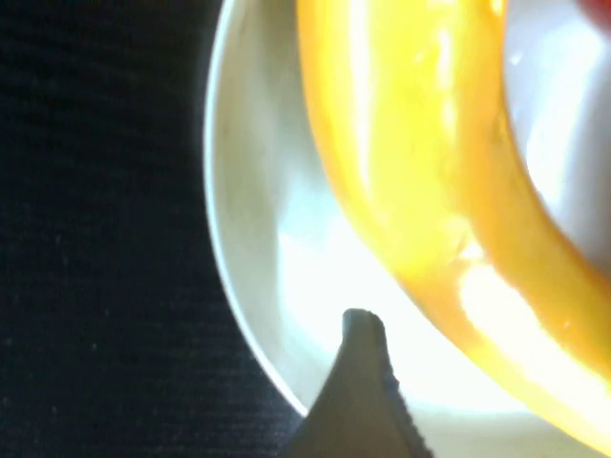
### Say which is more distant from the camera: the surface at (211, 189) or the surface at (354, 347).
the surface at (211, 189)

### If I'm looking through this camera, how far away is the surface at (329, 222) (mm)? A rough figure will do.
137mm

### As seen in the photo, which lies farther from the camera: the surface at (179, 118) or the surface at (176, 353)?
the surface at (176, 353)

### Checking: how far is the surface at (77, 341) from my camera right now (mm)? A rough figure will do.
144mm

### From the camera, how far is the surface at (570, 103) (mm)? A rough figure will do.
129mm

